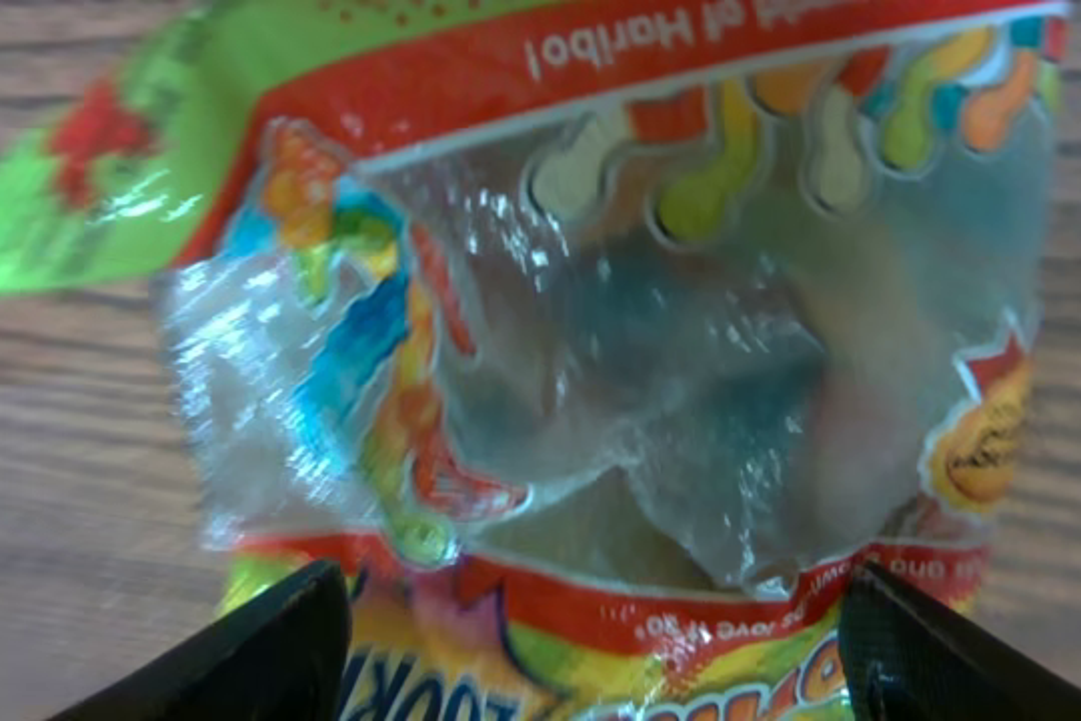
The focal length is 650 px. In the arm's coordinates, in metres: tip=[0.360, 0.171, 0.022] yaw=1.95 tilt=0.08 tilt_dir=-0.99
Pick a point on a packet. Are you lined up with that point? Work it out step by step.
Packet: at (599, 251)
Spot straight below the gripper: (592, 570)
Error right in the image ≈ 0.000 m
Error up in the image ≈ 0.048 m
Image right, in the arm's axes = (cos(yaw), sin(yaw)) = (cos(1.95), sin(1.95)) = (-0.370, 0.929)
Image up, in the arm's axes = (-sin(yaw), cos(yaw)) = (-0.929, -0.370)
Move = error right * image right + error up * image up = 0.000 * (-0.370, 0.929) + 0.048 * (-0.929, -0.370) = (-0.045, -0.018) m
Target = tip + move = (0.360, 0.171) + (-0.045, -0.018) = (0.315, 0.153) m
Distance to move = sqrt((-0.045)^2 + (-0.018)^2) = 0.048 m
Lined up (within 0.02 m)? 0.048 >= 0.02, so no
